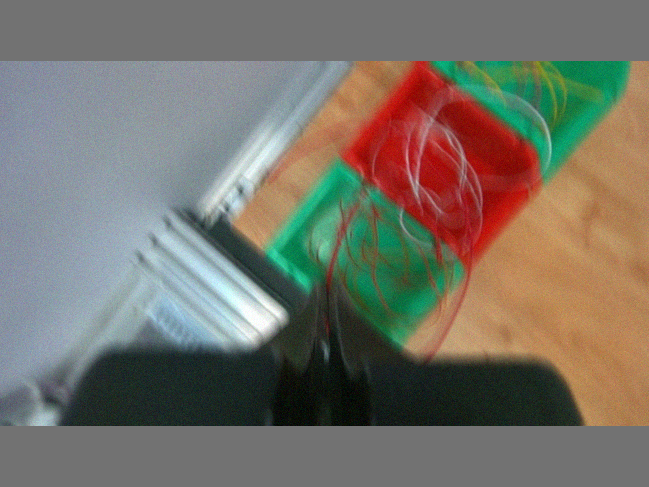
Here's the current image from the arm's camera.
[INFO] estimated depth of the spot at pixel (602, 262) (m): 0.37
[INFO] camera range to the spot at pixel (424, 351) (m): 0.40
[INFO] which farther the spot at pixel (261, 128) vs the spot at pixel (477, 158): spot at pixel (261, 128)
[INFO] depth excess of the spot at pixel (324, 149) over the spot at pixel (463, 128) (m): 0.05
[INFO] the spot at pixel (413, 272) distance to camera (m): 0.39
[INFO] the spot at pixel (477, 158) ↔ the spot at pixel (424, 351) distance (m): 0.24
